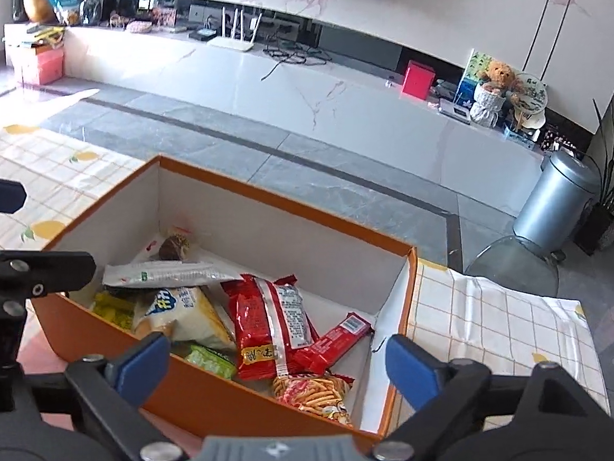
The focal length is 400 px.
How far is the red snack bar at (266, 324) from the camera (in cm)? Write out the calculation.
Physical size: about 6.8 cm
Endpoints: (235, 330), (306, 317)
Size in the image = sqrt((306 - 235)^2 + (330 - 317)^2) = 72 px
Depth = focal length * physical size / size in the image = 400 * 6.8 / 72 = 37.8 cm
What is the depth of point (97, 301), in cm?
37.4
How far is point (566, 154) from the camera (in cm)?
123.7
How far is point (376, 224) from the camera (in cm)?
130.4
